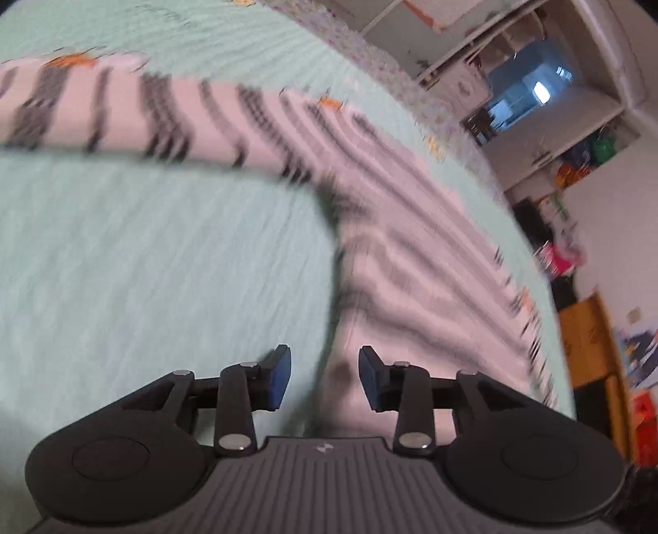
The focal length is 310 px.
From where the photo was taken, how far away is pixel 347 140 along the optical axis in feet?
1.028

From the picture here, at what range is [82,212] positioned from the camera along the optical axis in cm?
12.0

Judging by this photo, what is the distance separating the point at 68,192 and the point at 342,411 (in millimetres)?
192

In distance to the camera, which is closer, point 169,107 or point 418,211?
point 169,107

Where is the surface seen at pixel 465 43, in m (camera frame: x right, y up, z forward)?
(1.023, 1.691, 1.535)

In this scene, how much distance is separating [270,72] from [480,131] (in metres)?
4.366

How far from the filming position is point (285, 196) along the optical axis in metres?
0.222

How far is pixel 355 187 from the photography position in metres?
0.265

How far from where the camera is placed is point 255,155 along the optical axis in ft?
0.666

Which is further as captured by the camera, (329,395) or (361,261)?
(361,261)

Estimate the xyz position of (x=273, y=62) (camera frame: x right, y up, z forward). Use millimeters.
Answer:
(-69, 300, 343)

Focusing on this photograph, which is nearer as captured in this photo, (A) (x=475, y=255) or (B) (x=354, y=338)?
(B) (x=354, y=338)

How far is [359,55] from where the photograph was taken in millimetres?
733

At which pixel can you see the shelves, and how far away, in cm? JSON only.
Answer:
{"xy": [531, 82], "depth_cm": 279.4}

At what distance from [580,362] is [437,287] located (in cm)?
134.3

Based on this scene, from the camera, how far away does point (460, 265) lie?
0.356 metres

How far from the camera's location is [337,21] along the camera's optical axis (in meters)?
0.912

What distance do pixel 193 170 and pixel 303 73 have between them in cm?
31.7
